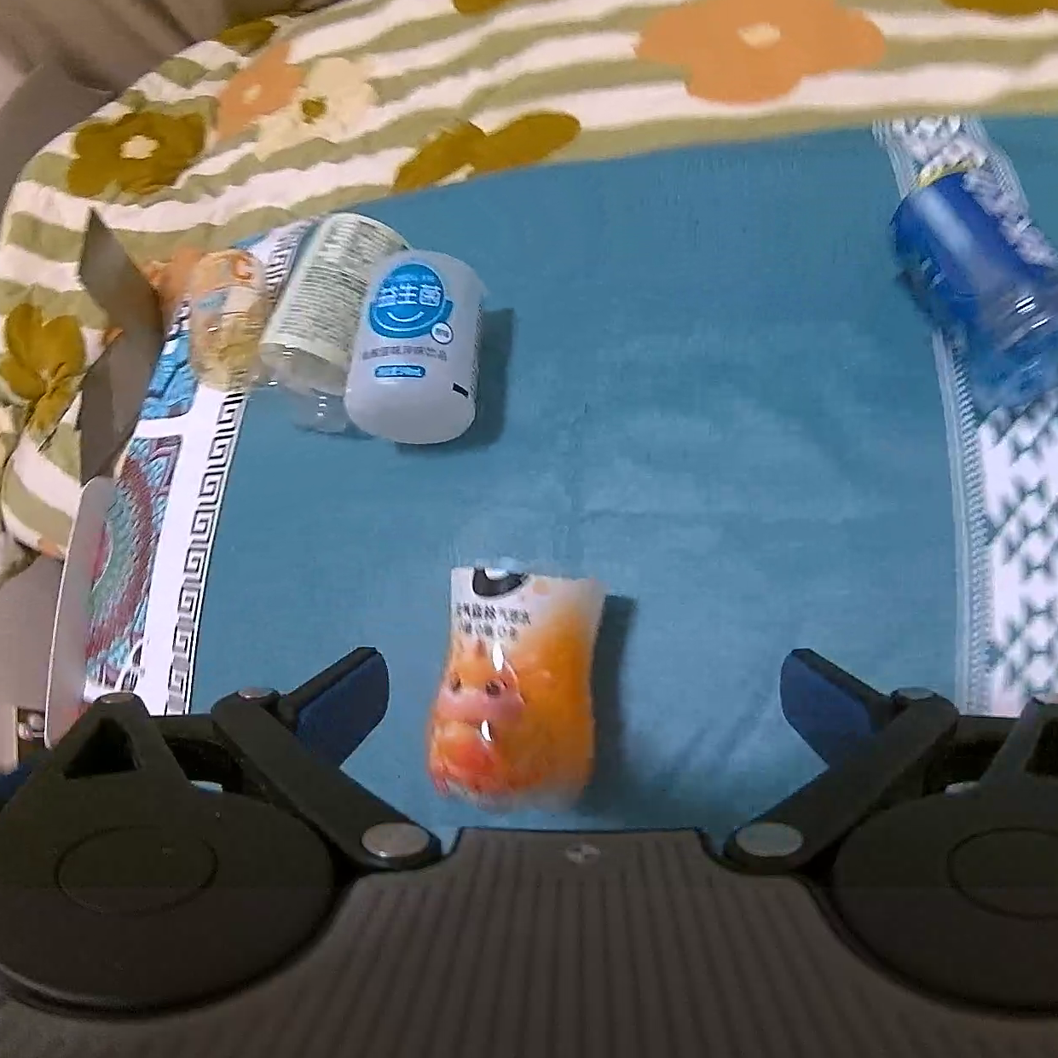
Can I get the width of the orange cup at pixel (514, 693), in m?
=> 0.053 m
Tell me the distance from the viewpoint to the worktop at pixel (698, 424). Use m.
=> 0.267 m
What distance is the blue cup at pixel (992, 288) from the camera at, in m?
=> 0.186 m
